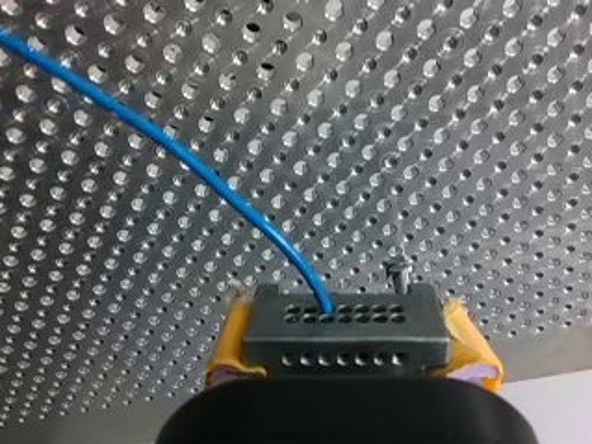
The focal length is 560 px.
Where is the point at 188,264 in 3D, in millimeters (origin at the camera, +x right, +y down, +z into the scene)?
(-71, 28, 373)

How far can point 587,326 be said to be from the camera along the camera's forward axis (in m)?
0.408

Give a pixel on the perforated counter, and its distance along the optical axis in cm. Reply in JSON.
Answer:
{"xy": [542, 140], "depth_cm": 30.4}

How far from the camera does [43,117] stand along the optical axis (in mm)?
304

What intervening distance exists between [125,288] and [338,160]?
0.177m

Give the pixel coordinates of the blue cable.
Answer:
(171, 147)

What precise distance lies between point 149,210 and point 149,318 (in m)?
0.103

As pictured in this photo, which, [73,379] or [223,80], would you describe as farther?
[73,379]

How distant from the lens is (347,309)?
11.7cm

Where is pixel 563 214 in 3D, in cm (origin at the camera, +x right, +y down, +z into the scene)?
(16.6, -0.5, 33.7)

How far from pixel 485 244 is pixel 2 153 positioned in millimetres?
289

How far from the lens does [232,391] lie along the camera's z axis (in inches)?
3.21

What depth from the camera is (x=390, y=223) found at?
1.137ft

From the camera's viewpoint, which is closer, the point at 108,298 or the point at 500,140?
the point at 500,140

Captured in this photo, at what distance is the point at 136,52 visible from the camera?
0.279 meters

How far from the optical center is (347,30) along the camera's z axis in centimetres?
26.8

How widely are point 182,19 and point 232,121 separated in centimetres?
5.6

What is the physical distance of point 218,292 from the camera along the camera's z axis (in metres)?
0.390

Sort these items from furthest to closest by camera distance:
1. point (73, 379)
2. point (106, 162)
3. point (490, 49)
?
point (73, 379) → point (106, 162) → point (490, 49)
